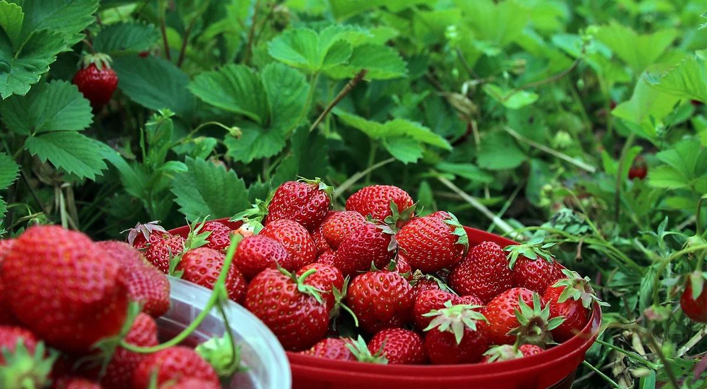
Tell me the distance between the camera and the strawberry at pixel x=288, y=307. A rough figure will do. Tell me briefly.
It's about 424 mm away.
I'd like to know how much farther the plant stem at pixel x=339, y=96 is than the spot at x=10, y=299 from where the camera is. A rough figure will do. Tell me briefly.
About 221 mm further away.
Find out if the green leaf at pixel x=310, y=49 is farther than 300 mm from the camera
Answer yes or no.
yes
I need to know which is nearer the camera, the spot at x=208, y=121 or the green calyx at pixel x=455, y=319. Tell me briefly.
The green calyx at pixel x=455, y=319 is in front.
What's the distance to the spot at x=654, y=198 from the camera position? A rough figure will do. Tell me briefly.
Maybe 652 mm.
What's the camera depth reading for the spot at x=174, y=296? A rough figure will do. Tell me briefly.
423 mm, roughly.
